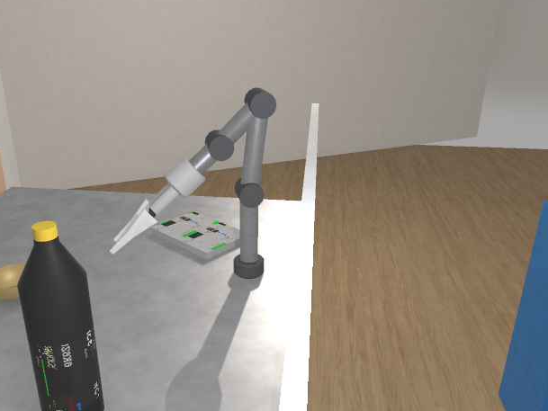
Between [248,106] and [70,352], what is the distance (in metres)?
0.57

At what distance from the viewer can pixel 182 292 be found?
42.59 inches

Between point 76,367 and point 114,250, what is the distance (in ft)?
1.17

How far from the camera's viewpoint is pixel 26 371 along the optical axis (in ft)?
2.74

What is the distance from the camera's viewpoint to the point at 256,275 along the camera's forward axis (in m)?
1.14

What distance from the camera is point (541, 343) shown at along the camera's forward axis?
1.64 meters

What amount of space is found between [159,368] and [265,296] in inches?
11.66

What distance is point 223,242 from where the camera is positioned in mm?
1272

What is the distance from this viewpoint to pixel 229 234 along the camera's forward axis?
1.32m

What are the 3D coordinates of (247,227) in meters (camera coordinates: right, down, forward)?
(-0.058, 0.047, 1.109)

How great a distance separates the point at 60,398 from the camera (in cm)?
69.1

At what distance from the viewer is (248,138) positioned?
3.430 ft

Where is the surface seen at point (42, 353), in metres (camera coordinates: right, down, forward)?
(-0.310, 0.198, 0.664)

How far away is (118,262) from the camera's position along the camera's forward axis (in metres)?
1.20

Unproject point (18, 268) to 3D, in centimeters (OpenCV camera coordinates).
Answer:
(-56.3, 13.8, 109.1)
